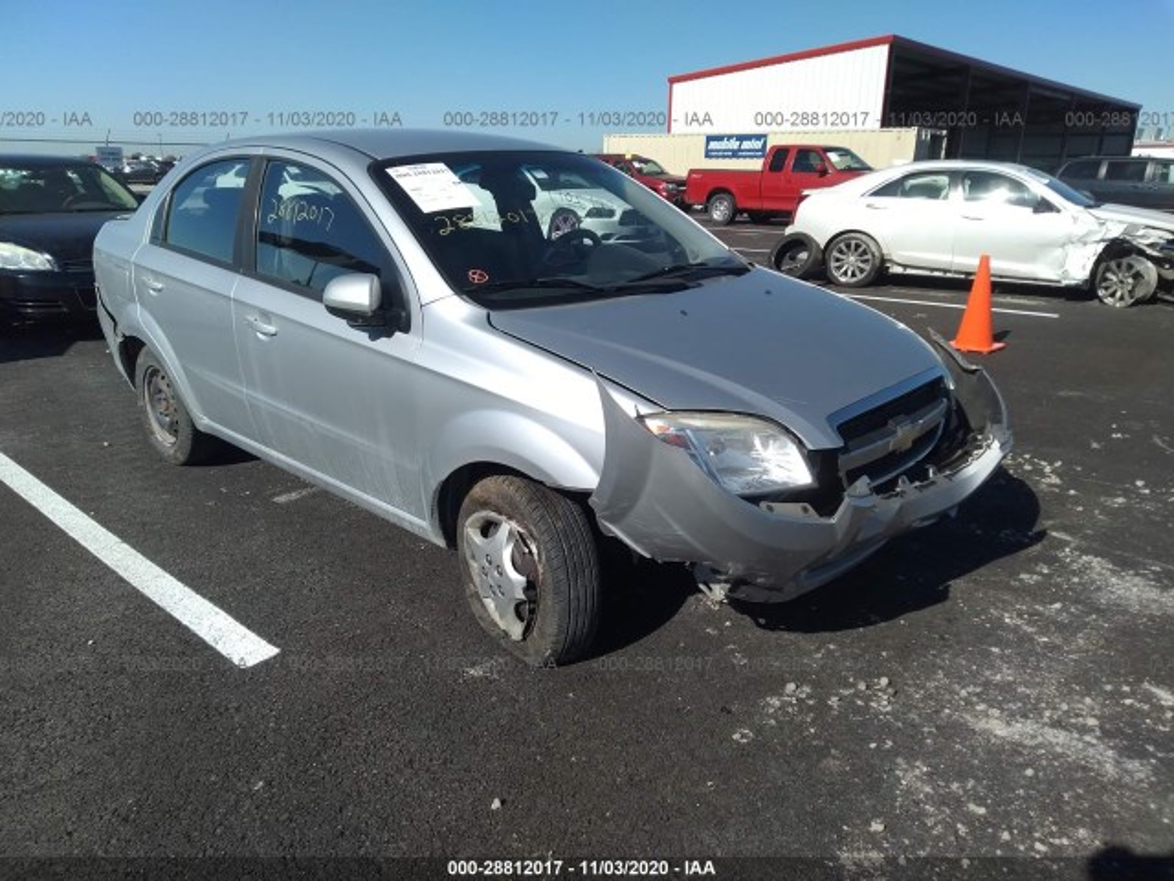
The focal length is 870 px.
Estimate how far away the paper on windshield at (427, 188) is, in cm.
327.7
